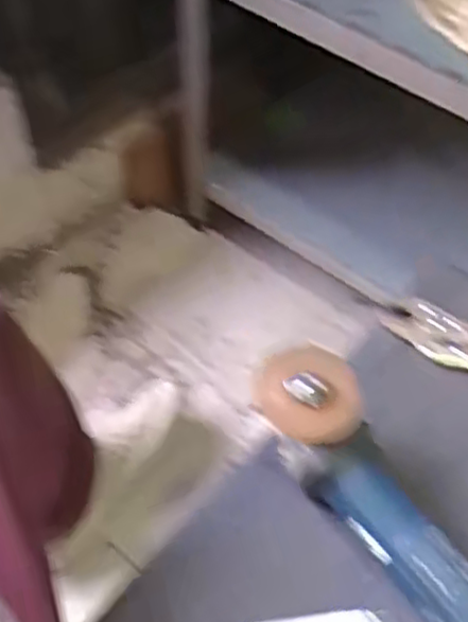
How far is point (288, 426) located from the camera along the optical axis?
0.599 m

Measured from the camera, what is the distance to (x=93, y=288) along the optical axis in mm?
1290

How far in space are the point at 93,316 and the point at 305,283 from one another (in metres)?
0.368

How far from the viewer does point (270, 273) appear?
4.246 feet

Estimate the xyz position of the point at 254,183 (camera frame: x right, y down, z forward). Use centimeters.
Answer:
(3.5, -22.2, 124.6)

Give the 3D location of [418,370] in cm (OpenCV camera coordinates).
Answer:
(18.7, 6.0, 72.1)

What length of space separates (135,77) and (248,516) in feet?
2.521

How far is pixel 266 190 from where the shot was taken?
1244 mm

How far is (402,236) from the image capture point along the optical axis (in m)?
1.166

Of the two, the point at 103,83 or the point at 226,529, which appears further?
the point at 103,83

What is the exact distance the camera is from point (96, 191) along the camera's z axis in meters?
1.309

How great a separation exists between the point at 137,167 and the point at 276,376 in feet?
2.510

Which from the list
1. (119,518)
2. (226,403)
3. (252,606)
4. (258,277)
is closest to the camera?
(252,606)

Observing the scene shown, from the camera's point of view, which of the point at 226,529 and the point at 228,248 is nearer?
the point at 226,529

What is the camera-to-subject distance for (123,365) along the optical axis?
1169mm

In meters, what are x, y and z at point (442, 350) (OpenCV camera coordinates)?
(0.211, 0.040, 0.723)

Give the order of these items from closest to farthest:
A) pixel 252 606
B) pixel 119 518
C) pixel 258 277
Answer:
pixel 252 606, pixel 119 518, pixel 258 277

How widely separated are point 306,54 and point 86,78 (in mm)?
340

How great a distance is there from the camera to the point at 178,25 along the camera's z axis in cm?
102.8

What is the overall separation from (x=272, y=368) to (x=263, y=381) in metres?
0.015

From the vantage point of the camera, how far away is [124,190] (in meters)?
1.328

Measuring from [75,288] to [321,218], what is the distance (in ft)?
1.430
